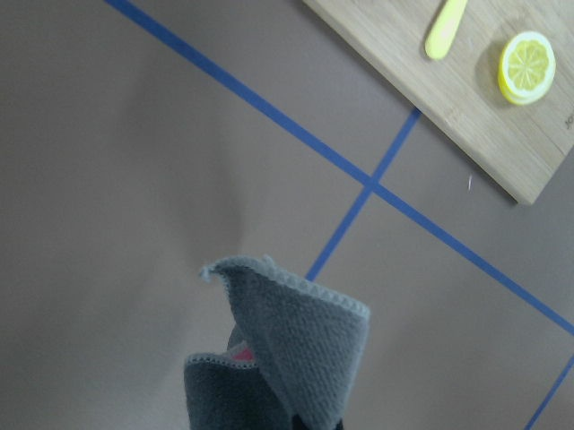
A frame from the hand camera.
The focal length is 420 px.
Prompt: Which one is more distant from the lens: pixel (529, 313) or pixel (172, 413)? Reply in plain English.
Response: It's pixel (529, 313).

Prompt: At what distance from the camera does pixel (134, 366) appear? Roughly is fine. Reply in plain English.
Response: Around 0.36 m.

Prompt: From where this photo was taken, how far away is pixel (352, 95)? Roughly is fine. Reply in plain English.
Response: Approximately 0.36 m.

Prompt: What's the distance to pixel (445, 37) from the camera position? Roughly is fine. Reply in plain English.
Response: Pixel (445, 37) sits about 0.35 m away.

